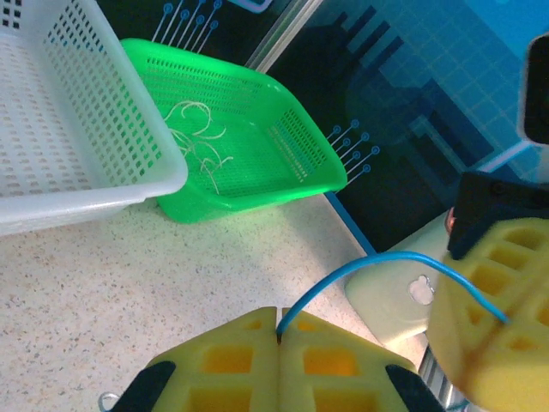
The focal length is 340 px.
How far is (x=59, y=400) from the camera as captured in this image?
9.92 inches

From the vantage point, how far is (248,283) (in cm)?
44.1

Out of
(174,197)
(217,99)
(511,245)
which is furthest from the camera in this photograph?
(217,99)

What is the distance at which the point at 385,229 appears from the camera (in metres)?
0.726

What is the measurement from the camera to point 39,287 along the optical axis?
0.936 feet

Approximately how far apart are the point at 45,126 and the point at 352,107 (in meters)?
0.563

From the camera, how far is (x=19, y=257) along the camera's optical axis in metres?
0.289

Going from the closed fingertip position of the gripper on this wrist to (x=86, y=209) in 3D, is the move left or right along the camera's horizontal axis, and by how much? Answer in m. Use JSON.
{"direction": "left", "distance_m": 0.139}

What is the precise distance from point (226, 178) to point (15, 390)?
0.358 meters

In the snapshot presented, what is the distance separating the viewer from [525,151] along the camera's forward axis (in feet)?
1.855

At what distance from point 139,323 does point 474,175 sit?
1.013 feet

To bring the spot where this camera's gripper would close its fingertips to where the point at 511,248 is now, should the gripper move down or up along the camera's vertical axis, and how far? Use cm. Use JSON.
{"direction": "up", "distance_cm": 2.0}

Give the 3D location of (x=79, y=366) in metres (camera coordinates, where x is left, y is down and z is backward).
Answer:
(0.161, 0.132, -0.272)

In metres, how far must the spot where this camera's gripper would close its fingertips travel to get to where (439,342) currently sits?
0.053

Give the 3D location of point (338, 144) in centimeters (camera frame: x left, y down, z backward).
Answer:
(-14.4, -13.7, -75.2)

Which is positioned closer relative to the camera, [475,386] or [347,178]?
[475,386]

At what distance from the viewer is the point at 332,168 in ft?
2.017

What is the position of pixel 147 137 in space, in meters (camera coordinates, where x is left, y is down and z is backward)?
(0.133, -0.071, -0.347)

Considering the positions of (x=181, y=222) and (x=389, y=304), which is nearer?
(x=181, y=222)

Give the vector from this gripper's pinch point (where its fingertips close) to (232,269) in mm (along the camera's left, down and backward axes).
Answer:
(57, 49, -344)

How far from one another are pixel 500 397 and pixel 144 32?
666 mm

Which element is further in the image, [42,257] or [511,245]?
[42,257]

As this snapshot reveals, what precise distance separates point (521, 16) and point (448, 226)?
0.379m

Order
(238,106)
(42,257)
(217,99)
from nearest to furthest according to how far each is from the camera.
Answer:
(42,257) < (217,99) < (238,106)

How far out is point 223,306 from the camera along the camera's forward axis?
39.5 cm

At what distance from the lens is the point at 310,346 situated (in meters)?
0.071

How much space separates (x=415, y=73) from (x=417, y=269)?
1.259ft
